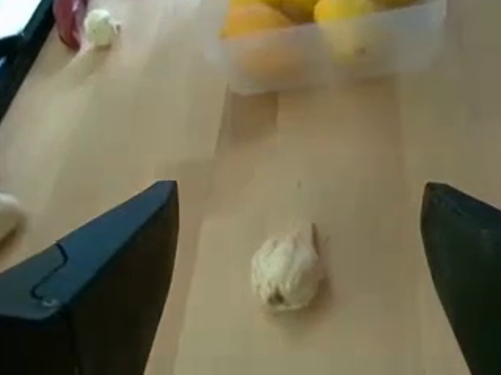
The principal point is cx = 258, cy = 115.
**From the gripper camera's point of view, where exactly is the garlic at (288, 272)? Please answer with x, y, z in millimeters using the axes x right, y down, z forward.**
16, 85, 273

